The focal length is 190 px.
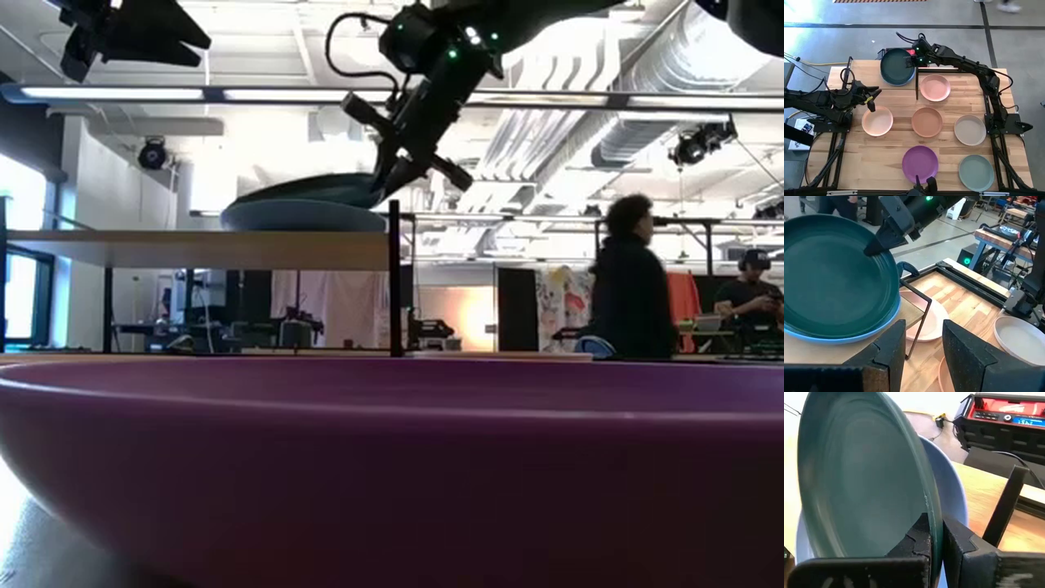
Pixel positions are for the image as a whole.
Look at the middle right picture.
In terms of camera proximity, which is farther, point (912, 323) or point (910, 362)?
point (910, 362)

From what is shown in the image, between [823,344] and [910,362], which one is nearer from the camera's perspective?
[823,344]

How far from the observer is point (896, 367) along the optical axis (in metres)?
0.07

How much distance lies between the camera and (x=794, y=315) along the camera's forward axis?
0.789ft

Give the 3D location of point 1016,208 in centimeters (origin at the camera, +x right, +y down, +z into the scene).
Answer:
(117.5, -97.4, 215.9)

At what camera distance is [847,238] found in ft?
1.04

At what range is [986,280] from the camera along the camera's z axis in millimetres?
857

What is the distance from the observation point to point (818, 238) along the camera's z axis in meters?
0.29

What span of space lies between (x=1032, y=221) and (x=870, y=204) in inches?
111.37

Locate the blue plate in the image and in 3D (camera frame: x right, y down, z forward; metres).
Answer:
(829, 340), at (-0.102, 0.056, 0.219)

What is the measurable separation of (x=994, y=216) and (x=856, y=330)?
5404mm

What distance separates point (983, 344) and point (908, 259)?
2.72m

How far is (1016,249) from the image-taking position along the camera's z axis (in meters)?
1.54

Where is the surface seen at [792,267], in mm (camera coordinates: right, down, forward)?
(-173, -37, 259)

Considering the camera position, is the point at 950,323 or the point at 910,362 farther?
the point at 910,362

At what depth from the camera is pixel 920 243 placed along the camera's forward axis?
3.33 m

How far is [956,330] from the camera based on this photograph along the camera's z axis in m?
0.09

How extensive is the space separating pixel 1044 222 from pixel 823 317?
20.62 inches
